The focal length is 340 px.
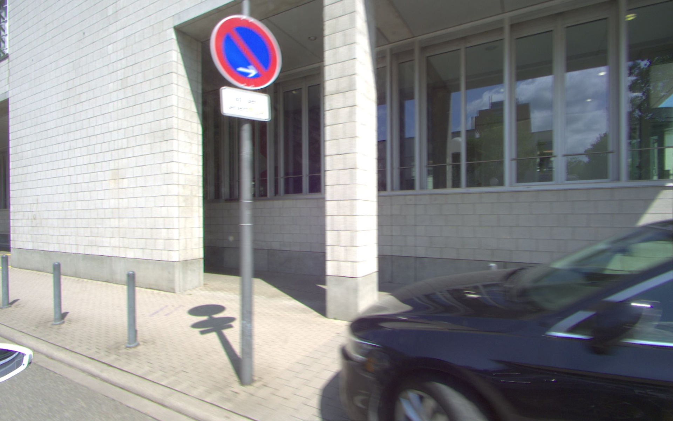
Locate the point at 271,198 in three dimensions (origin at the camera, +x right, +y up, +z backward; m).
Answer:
(-1.63, 0.46, -8.60)

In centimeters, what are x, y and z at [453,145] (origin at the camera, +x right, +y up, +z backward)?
(491, 287, -1446)

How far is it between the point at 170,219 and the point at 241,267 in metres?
2.98

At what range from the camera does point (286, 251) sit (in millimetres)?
8375

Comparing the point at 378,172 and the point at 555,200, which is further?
the point at 555,200

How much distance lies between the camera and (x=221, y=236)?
9.54 m

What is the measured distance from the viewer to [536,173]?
678cm

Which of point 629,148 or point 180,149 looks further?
point 180,149

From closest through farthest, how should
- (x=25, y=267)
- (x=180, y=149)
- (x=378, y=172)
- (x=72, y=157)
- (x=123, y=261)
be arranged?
(x=378, y=172) < (x=180, y=149) < (x=123, y=261) < (x=72, y=157) < (x=25, y=267)

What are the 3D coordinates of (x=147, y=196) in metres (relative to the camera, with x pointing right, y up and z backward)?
(-3.77, 0.38, -6.85)

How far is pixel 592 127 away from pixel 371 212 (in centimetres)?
496

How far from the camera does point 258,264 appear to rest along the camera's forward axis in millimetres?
8877

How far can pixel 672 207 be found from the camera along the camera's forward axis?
196 inches

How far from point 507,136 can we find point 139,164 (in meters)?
7.06

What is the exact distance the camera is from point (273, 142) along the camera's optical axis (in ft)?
28.6

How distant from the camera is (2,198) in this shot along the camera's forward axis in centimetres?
1755

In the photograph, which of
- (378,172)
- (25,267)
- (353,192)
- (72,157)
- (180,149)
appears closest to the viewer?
(353,192)

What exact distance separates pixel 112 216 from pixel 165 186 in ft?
6.35

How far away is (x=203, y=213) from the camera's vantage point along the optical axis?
6.93 meters

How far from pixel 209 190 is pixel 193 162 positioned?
3107 millimetres

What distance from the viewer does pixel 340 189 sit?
4672 millimetres

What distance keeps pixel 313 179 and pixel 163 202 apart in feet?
13.3

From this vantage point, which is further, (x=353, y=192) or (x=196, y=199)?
(x=196, y=199)
